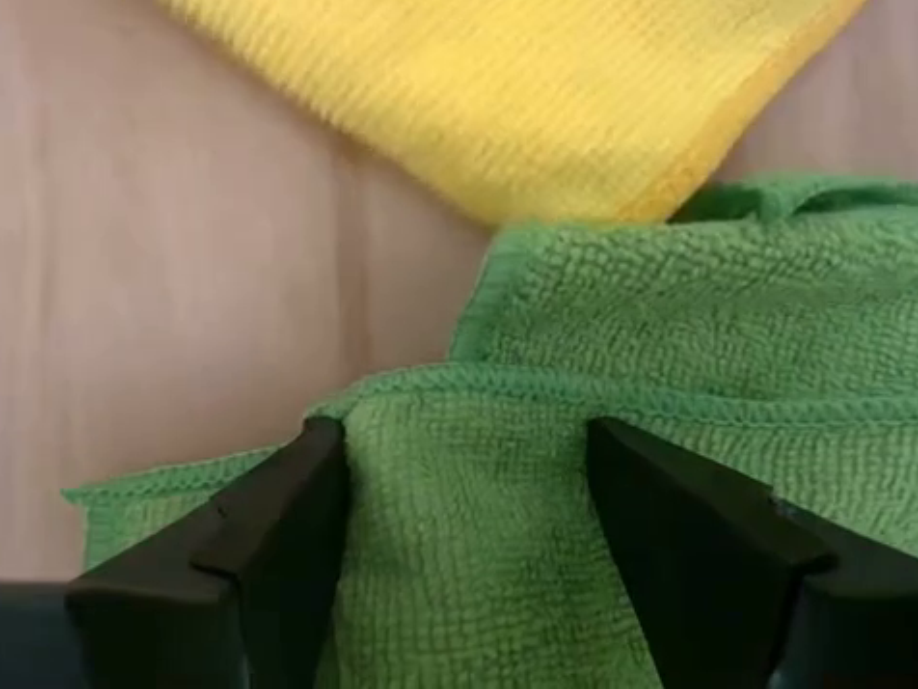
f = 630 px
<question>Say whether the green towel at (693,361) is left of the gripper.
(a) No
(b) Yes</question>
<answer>a</answer>
